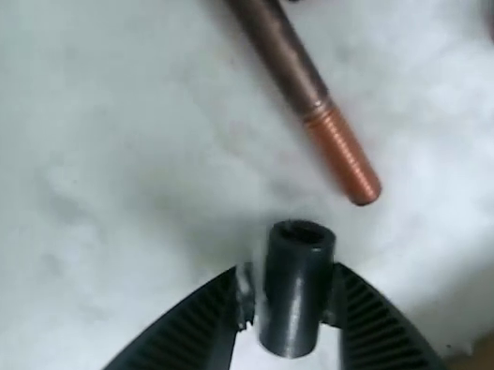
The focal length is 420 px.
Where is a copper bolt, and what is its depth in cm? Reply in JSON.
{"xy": [301, 89], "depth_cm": 10.9}
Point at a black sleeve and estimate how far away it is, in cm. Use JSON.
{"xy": [295, 285], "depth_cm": 11.9}
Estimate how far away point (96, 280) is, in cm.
13.7
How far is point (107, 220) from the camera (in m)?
0.129
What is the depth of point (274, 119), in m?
0.120
